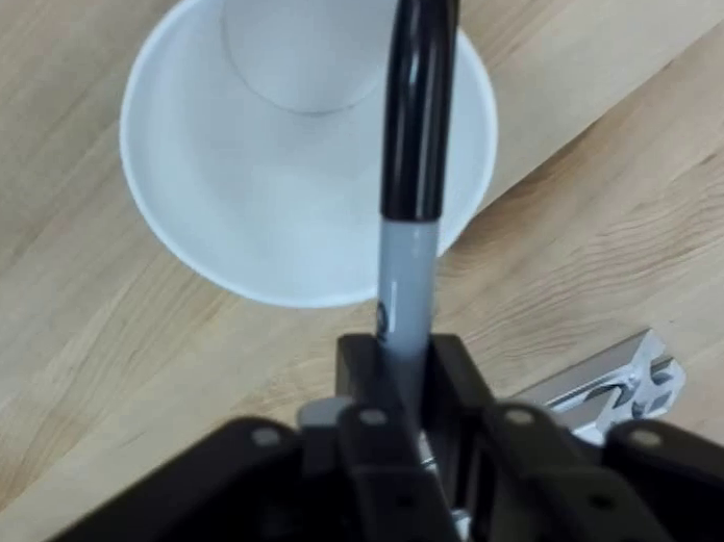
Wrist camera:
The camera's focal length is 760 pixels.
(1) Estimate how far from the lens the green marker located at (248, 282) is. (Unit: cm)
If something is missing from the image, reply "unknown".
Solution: unknown
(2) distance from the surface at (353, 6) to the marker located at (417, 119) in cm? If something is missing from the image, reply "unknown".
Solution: It's about 13.6 centimeters.
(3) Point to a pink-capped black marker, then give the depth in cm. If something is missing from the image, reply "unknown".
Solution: unknown
